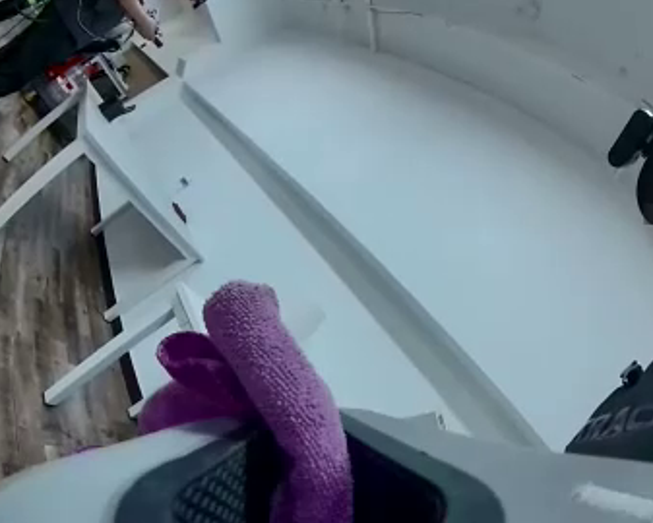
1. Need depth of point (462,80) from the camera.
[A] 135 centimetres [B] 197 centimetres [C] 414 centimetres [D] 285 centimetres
B
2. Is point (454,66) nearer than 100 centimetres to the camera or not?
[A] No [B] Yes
A
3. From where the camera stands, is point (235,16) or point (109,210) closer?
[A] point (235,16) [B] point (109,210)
B
